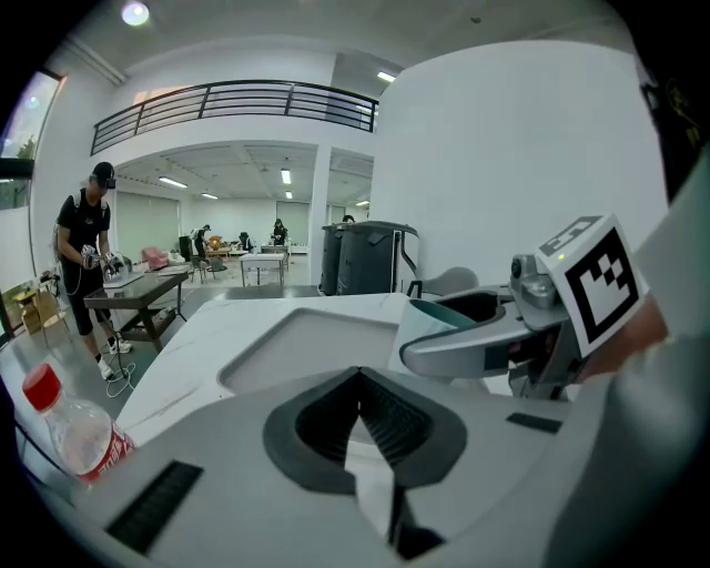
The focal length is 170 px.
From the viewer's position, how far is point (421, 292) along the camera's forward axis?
54.45 inches

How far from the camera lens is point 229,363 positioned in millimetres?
199

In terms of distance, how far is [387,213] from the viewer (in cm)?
218.8

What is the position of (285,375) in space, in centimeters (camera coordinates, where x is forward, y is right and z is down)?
(21.5, -10.2, 13.0)

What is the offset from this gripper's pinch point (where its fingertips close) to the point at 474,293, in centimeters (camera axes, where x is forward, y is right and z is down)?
(4.7, 11.7, -4.5)

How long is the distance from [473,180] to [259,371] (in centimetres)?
167.1

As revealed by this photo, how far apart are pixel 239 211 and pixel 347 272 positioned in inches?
204.13

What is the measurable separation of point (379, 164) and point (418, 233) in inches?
58.91

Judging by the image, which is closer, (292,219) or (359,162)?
(359,162)

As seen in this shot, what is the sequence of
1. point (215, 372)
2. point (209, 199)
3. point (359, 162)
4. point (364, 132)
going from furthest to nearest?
1. point (209, 199)
2. point (359, 162)
3. point (364, 132)
4. point (215, 372)

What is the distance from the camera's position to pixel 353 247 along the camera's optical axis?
4.443 ft

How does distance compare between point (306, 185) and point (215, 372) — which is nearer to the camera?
point (215, 372)

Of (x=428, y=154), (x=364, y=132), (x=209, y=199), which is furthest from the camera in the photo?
(x=209, y=199)

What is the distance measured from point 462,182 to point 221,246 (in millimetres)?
6071

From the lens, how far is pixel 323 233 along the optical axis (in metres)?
2.644

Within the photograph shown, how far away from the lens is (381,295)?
0.616 metres

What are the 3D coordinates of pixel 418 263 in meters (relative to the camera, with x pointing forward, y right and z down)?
(1.693, 0.657, -0.232)

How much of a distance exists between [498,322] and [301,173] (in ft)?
16.322

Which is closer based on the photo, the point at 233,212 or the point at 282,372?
the point at 282,372

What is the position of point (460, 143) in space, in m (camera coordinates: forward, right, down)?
(1.063, 0.916, -1.245)

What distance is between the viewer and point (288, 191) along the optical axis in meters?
4.546

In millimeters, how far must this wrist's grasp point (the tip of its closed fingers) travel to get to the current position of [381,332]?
240

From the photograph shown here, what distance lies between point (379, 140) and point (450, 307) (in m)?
3.173

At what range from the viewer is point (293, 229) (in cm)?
487.4

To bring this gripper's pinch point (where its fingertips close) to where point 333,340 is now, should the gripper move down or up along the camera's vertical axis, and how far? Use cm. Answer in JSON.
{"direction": "down", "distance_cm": 5.0}

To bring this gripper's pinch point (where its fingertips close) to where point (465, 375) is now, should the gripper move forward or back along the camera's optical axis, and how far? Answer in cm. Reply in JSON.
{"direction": "back", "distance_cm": 2.0}

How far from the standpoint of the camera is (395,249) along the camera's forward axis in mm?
1343
